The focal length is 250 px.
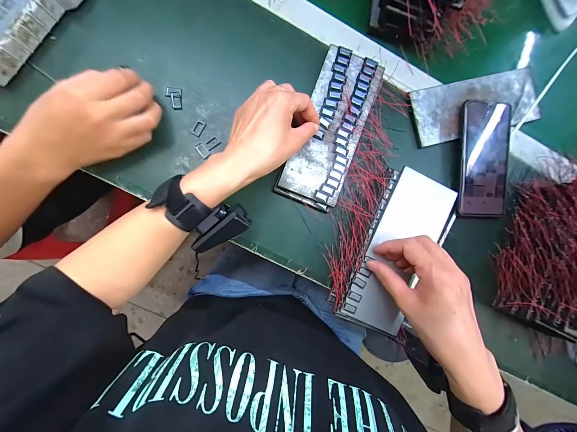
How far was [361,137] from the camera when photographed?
1.126 ft

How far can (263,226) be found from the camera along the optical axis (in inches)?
13.33

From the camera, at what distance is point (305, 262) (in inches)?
13.59

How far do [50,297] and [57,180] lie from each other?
0.478 ft

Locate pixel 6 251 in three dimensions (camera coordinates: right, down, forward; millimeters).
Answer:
(-581, 73, 511)

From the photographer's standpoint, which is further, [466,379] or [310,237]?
[310,237]

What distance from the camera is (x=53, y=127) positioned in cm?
24.4

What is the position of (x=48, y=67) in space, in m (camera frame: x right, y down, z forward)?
(-0.295, -0.183, 0.306)

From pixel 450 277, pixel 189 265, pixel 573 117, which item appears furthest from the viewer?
pixel 189 265

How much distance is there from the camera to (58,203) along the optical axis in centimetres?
50.5

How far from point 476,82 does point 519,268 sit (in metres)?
0.273

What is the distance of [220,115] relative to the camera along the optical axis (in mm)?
332

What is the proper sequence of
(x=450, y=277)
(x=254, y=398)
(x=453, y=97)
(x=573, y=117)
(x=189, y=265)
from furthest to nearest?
(x=189, y=265)
(x=573, y=117)
(x=453, y=97)
(x=450, y=277)
(x=254, y=398)

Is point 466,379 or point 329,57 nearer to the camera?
point 466,379

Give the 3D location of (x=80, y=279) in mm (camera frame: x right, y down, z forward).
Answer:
(-191, 58, 228)

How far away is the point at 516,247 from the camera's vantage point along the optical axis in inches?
13.63

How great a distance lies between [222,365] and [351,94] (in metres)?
0.345

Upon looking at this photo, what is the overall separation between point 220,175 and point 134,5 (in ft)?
0.911

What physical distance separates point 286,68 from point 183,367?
1.231ft

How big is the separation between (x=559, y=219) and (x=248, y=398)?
41.4cm

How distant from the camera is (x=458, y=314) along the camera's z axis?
0.231m

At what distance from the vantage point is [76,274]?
228 millimetres

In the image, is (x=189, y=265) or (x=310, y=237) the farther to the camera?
(x=189, y=265)
